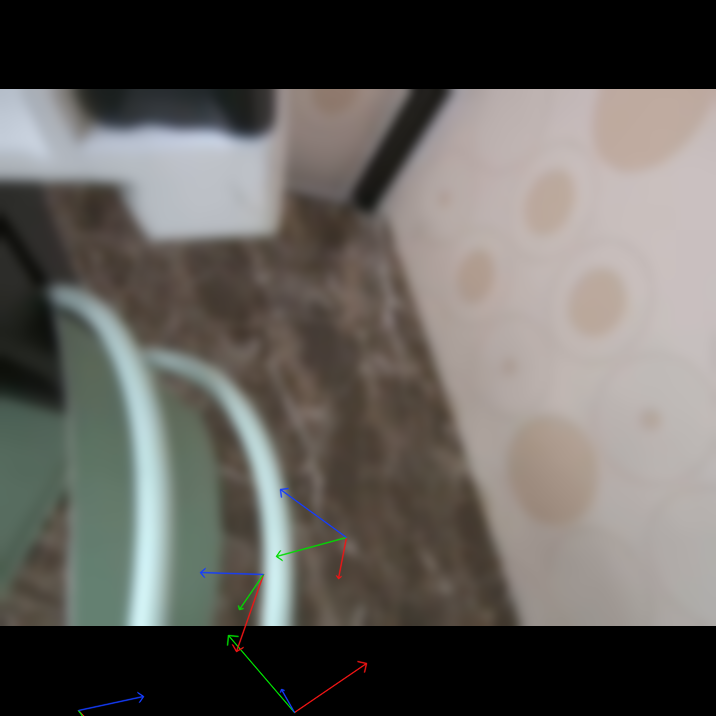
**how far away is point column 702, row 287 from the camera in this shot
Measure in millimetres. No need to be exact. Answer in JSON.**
{"estimate_mm": 423}

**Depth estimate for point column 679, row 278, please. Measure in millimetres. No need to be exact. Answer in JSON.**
{"estimate_mm": 438}

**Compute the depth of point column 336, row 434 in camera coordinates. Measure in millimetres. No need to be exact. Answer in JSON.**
{"estimate_mm": 536}

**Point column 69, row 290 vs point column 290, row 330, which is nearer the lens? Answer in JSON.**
{"estimate": "point column 69, row 290"}

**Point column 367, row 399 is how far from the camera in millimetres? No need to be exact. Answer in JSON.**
{"estimate_mm": 579}

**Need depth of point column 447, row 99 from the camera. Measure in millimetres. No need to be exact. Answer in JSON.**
{"estimate_mm": 672}

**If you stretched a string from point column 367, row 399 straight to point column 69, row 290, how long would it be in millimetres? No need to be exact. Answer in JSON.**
{"estimate_mm": 455}

